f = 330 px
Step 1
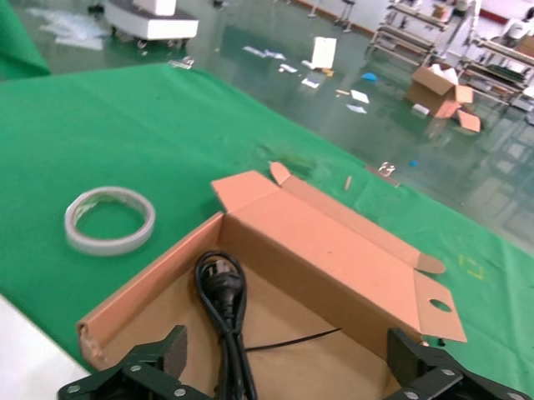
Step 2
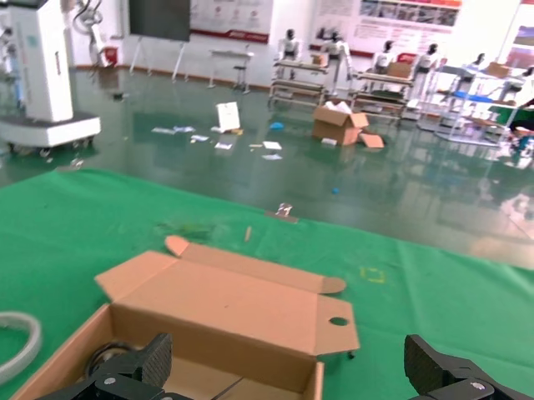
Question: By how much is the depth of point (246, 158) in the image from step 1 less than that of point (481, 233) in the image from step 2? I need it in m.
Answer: 2.21m

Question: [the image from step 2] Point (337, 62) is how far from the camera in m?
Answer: 6.04m

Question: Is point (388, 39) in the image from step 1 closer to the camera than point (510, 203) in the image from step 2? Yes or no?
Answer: no

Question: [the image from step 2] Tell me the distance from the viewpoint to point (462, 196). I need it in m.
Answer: 3.47m

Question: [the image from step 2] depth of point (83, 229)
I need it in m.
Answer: 0.57m

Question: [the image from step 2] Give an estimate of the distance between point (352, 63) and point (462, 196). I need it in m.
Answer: 3.90m

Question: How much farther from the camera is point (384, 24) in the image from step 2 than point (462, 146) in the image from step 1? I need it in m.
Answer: 2.26m

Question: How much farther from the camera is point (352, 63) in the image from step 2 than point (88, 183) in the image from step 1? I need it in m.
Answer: 5.90m

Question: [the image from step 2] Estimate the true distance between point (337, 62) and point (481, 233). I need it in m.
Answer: 4.38m

